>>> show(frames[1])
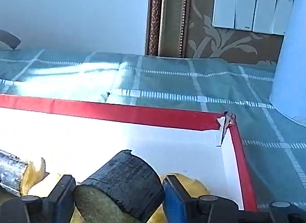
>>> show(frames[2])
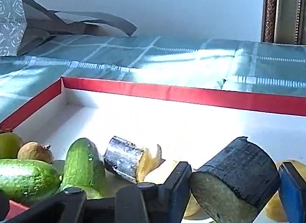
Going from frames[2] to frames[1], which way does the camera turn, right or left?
Right
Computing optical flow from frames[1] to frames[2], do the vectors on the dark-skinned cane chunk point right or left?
Right
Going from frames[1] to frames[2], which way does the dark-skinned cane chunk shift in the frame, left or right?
Right
